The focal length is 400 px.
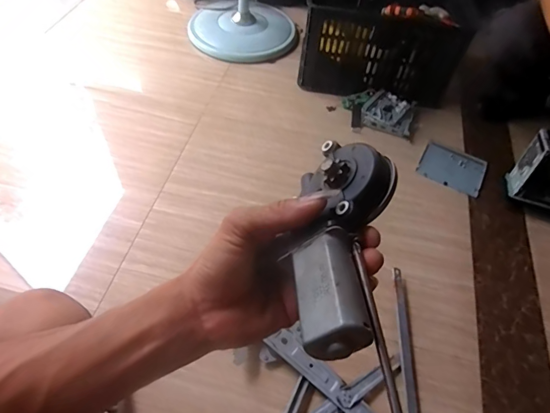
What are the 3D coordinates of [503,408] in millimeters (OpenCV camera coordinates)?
(447, 394, 789)

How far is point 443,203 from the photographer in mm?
1099

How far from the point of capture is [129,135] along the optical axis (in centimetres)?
121.0

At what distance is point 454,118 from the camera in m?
1.337

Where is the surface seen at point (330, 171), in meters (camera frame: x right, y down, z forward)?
(0.037, -0.023, 0.270)

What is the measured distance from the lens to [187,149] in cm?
119.4

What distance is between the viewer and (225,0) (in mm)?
1672

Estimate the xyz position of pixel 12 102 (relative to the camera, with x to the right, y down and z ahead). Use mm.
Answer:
(-1026, -404, 1575)

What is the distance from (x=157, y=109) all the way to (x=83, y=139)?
2.237 ft

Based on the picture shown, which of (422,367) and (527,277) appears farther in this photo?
(527,277)

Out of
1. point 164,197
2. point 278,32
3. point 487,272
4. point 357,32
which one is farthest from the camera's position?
point 278,32

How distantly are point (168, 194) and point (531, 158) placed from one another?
94.7 cm

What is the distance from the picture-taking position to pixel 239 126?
50.21 inches

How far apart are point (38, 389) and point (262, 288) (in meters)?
0.159

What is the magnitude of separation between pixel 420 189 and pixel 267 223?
0.953m

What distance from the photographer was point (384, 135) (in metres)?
1.256

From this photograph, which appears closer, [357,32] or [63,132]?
[357,32]

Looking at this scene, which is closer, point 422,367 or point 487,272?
point 422,367

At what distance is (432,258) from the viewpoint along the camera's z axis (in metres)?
0.993

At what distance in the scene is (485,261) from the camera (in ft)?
3.245

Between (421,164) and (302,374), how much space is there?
2.311 feet

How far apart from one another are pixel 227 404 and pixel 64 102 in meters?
1.442

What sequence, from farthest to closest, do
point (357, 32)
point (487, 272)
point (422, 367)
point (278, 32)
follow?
1. point (278, 32)
2. point (357, 32)
3. point (487, 272)
4. point (422, 367)
